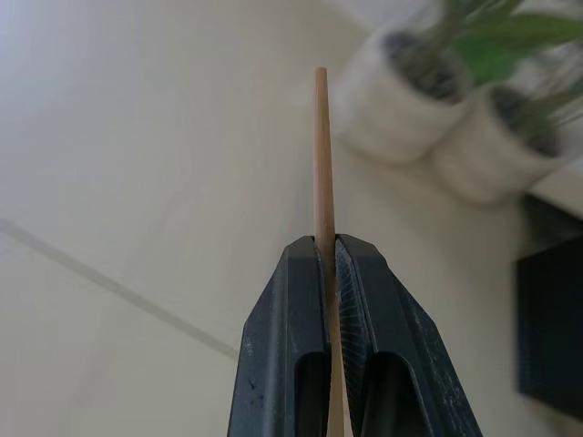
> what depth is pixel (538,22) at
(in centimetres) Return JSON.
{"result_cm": 24.7}
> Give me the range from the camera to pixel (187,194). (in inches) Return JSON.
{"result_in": 10.3}
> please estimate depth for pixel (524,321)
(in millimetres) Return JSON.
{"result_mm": 311}
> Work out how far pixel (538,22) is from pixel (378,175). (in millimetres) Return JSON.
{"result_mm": 162}
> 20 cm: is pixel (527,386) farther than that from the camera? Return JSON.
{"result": true}
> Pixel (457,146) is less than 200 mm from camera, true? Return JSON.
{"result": false}
